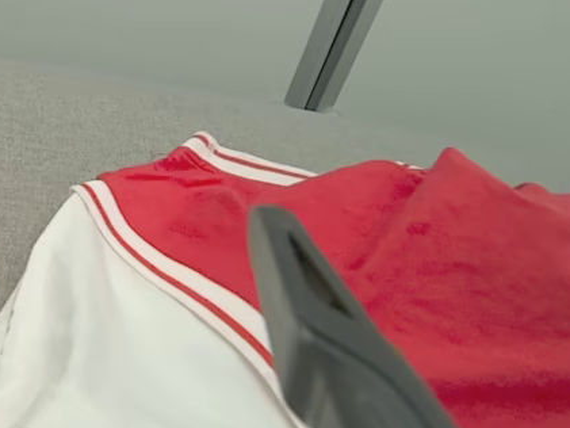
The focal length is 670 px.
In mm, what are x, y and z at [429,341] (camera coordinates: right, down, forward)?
(52, 47, 275)

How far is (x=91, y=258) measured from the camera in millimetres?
252

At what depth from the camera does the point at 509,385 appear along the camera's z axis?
10.96 inches

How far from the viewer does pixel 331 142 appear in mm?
452

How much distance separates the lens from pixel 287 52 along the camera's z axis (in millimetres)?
771

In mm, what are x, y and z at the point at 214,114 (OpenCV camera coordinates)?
(-45, -64, 436)

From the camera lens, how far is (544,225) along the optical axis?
0.297 metres

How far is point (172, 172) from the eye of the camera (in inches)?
12.88

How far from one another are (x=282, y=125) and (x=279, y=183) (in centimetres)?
10.7

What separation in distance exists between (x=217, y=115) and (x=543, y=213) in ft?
0.686

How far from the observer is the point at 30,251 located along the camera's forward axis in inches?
10.46

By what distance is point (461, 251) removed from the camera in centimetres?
28.8

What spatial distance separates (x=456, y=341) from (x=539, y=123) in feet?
2.317

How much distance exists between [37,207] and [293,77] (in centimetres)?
54.1

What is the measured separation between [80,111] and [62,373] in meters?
0.210

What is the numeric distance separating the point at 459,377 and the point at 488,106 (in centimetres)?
67.4

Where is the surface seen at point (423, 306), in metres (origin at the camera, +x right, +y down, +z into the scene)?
(0.051, 0.035, 0.280)

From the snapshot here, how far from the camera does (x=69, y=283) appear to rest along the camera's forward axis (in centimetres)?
23.7
